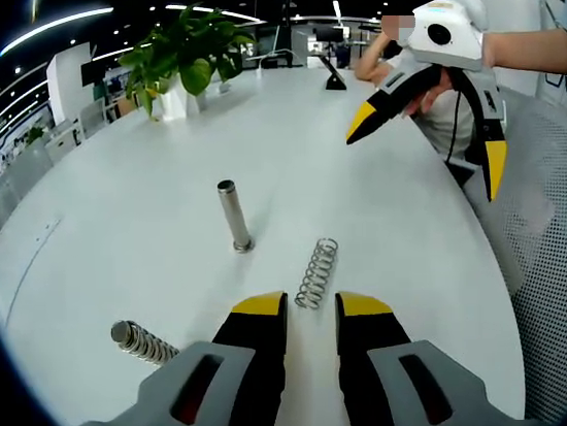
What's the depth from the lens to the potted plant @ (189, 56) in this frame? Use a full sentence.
The camera sees the potted plant @ (189, 56) at a depth of 0.359 m.
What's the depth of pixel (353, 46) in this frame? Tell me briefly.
The camera sees pixel (353, 46) at a depth of 3.576 m.
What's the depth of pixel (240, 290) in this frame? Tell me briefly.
The camera sees pixel (240, 290) at a depth of 0.140 m.
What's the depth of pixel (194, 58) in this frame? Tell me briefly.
The camera sees pixel (194, 58) at a depth of 0.372 m.
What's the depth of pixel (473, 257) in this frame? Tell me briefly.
The camera sees pixel (473, 257) at a depth of 0.129 m.
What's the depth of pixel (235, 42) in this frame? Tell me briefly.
The camera sees pixel (235, 42) at a depth of 0.423 m.
